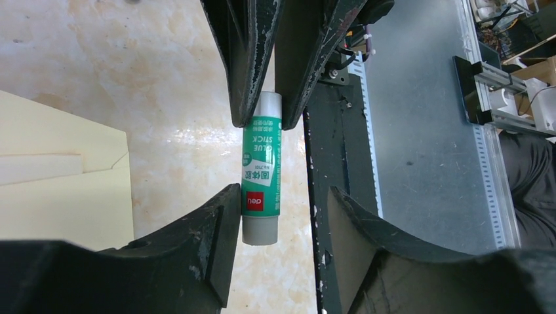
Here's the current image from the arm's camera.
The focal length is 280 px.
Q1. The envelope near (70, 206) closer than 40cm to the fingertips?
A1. yep

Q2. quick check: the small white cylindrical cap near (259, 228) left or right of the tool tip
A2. left

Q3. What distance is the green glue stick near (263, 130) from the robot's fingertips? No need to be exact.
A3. approx. 4cm

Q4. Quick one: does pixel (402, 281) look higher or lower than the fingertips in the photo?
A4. lower

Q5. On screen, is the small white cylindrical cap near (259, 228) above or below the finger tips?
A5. below

